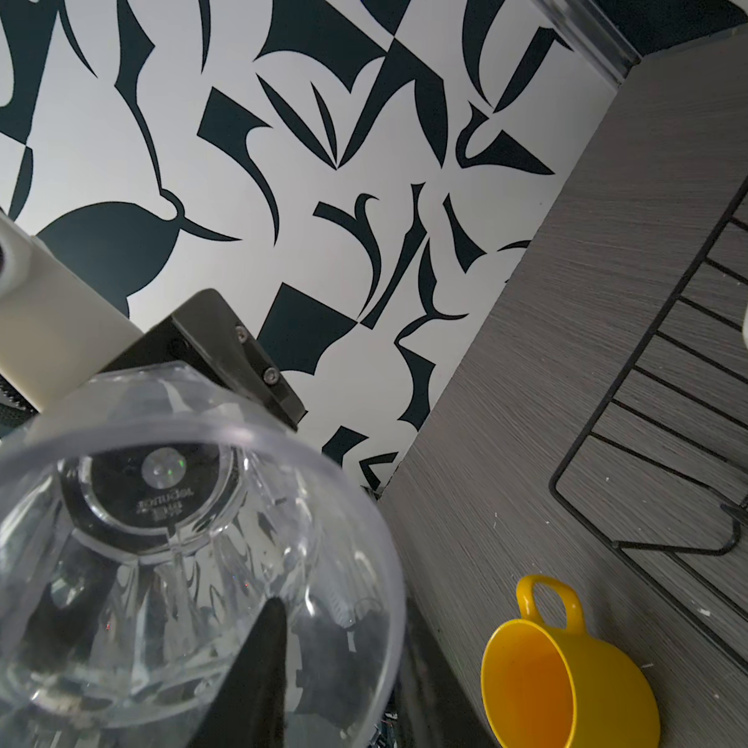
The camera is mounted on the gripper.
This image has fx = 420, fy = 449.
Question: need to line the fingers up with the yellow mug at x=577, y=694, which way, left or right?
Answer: right

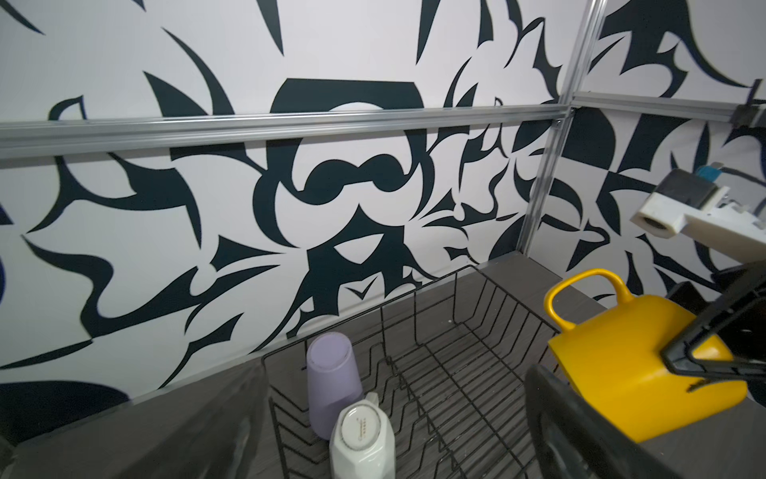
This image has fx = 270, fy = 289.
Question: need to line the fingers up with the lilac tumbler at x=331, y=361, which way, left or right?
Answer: left

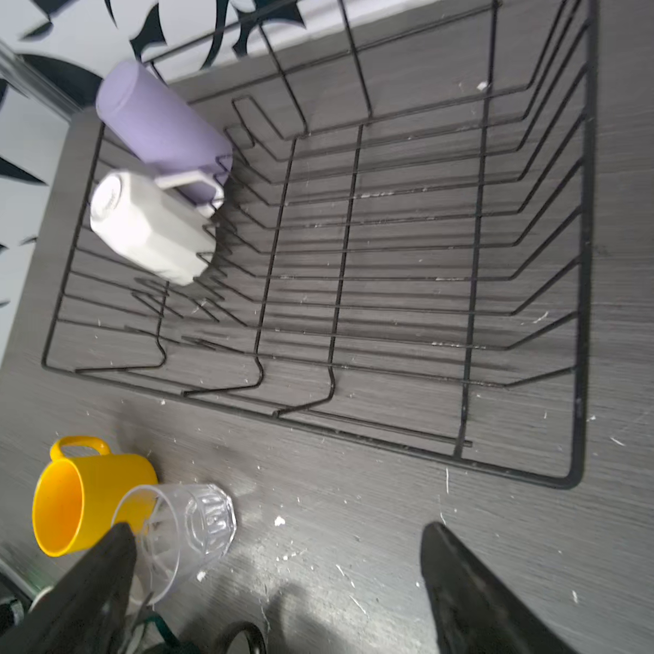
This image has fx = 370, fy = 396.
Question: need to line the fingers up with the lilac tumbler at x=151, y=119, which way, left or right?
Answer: left

